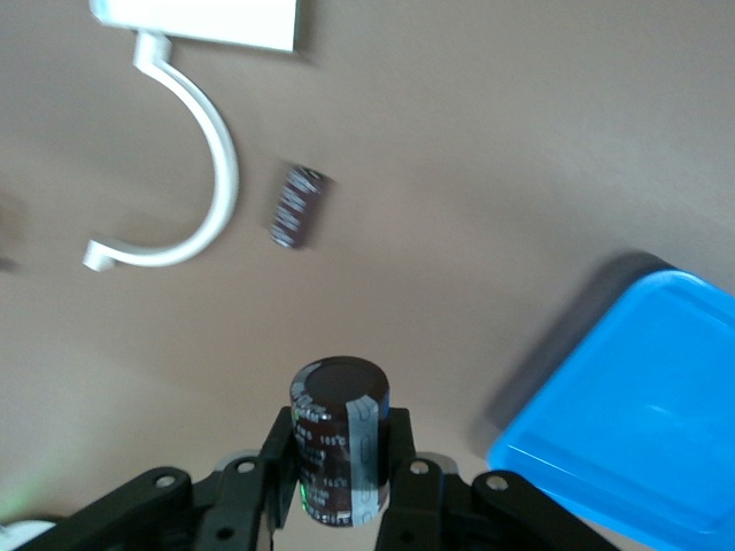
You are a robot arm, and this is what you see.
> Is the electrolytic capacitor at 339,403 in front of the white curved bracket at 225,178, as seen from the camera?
Yes
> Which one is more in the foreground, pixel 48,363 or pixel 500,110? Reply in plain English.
Looking at pixel 48,363 and pixel 500,110, what sits nearer the lens is pixel 500,110.
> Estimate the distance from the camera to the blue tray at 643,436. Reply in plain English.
The camera's distance to the blue tray at 643,436 comes out to 0.454 m.
